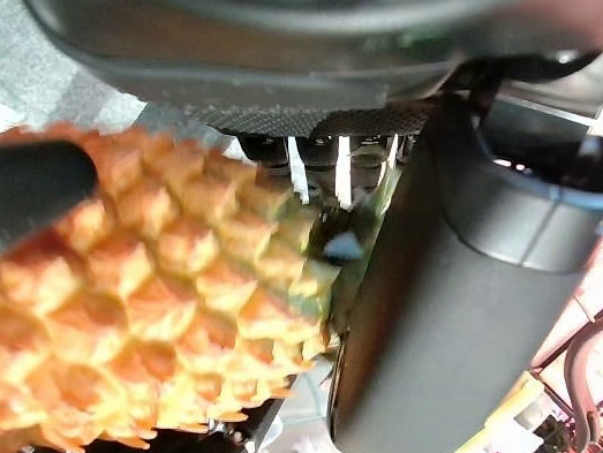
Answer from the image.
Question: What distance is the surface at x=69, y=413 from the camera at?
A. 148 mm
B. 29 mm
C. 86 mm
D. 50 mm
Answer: C. 86 mm

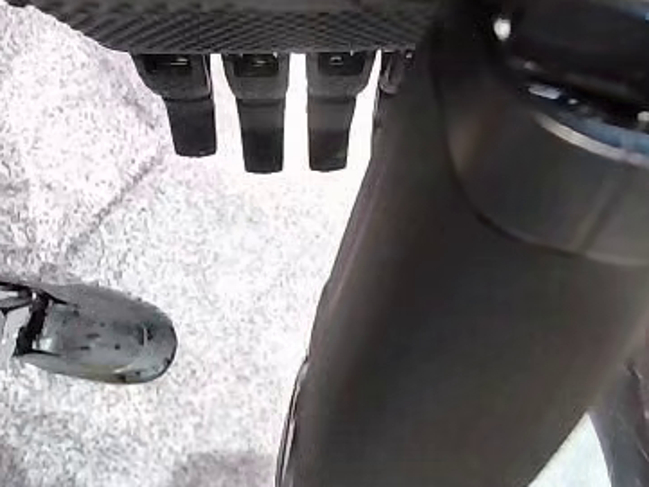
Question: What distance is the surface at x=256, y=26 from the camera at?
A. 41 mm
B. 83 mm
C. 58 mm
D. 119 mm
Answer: B. 83 mm

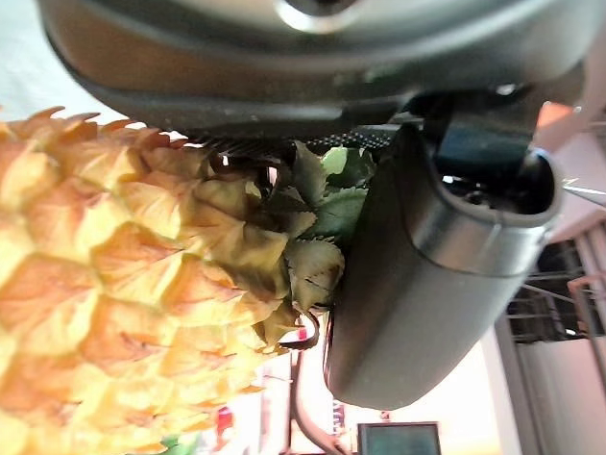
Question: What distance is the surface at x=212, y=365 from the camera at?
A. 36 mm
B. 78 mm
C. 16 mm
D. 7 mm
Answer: B. 78 mm

